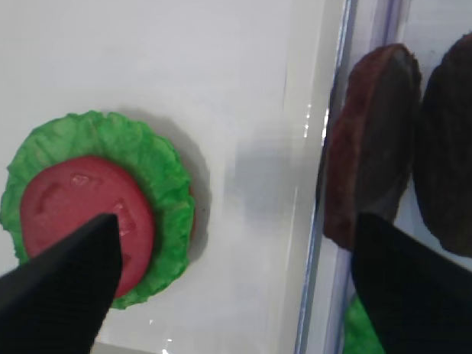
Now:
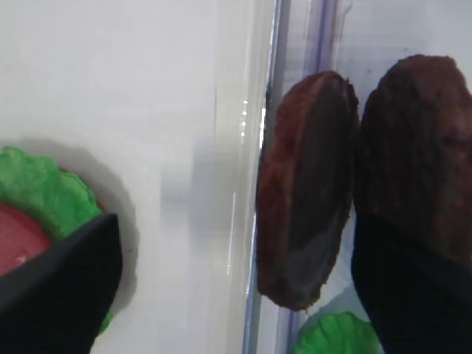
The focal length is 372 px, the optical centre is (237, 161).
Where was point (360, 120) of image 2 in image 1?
[422, 95]
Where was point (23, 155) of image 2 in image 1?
[124, 120]
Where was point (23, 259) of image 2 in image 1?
[120, 206]
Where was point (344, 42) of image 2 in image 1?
[409, 25]
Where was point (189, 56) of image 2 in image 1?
[263, 38]
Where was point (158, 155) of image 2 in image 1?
[232, 126]
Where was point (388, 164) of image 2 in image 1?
[449, 131]
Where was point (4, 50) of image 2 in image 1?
[108, 33]
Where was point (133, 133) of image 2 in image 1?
[211, 106]
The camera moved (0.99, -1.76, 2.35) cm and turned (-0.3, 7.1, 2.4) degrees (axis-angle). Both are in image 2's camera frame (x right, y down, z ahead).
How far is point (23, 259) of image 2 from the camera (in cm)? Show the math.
In image 1: (120, 206)
Lens distortion: small
With the camera's turn undone = (120, 206) rotated by (0.3, -7.1, -2.4) degrees = (69, 212)
Shift in y = 212 - 259 = -47 px
Pixels from centre = 212 - 161 = 51 px
Depth = (focal length * move down - pixels from centre * move ahead) / shift = (372 * (-1.76) - 51 * 2.35) / (-47) = (-654.72 - 119.85) / (-47) = -774.57 / (-47) = 16.5 cm
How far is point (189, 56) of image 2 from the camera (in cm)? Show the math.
In image 1: (263, 38)
Lens distortion: small
With the camera's turn undone = (263, 38) rotated by (0.3, -7.1, -2.4) degrees = (212, 36)
Shift in x = 212 - 189 = 23 px
Pixels from centre = 212 - 237 = -25 px
Depth = (focal length * move right - pixels from centre * move ahead) / shift = (372 * 0.99 - (-25) * 2.35) / 23 = (368.28 - (-58.75)) / 23 = 427.03 / 23 = 18.6 cm
